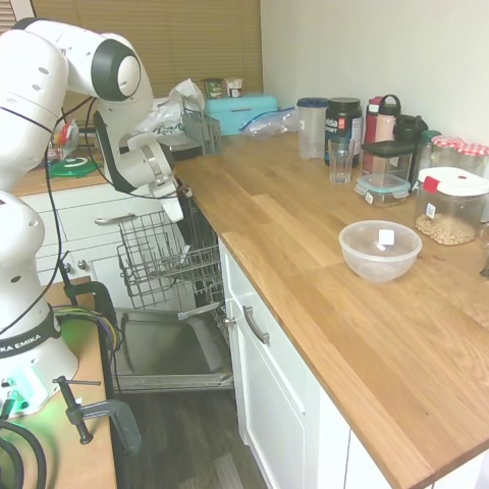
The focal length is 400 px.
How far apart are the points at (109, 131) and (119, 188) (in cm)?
17.8
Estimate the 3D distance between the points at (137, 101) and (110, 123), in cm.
8.3
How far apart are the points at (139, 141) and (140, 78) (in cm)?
25.1
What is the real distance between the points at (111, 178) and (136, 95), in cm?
25.7
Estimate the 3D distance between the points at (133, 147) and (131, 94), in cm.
28.9
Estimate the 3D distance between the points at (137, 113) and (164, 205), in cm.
29.6
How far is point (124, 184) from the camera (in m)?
1.040
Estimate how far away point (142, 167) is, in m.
1.040
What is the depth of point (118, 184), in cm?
103.1
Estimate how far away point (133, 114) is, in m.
0.888
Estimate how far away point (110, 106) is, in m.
0.850
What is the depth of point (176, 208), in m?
1.134
